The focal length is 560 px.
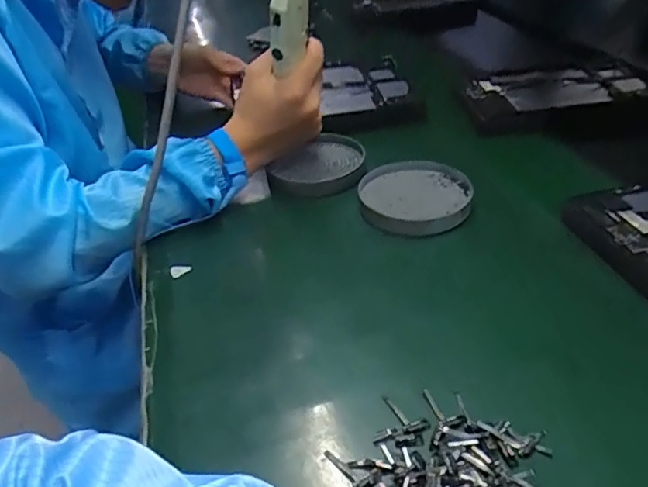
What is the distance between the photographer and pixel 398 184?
1.969 feet

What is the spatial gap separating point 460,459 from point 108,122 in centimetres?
63.4

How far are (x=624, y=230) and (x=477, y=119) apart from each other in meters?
0.294

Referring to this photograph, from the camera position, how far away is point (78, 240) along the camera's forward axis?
1.687 ft

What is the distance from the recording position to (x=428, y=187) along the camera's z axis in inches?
23.55

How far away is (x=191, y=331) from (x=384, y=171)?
275 mm

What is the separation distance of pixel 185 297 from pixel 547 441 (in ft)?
1.275

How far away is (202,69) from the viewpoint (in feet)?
2.798

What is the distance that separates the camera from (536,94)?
78.1cm

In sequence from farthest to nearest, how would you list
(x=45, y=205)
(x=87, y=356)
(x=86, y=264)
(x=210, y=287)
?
(x=87, y=356) → (x=210, y=287) → (x=86, y=264) → (x=45, y=205)

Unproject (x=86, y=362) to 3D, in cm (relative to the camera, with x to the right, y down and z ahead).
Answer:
(-29.8, 14.9, 70.3)

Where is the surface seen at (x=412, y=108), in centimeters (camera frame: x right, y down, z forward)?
(11.8, -18.0, 74.4)

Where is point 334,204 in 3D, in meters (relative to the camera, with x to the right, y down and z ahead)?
(0.011, -0.042, 0.599)

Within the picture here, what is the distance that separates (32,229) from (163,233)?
0.391 feet

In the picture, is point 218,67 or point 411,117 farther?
point 218,67

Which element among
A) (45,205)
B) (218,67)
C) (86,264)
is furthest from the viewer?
(218,67)

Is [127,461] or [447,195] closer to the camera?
[127,461]

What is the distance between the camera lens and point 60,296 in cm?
68.8

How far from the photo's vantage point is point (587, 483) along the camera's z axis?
1.110ft

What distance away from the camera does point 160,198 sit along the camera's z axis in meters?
0.551

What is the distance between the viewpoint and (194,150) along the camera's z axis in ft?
1.874

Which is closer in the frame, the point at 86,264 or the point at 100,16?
the point at 86,264

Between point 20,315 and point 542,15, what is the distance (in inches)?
54.97
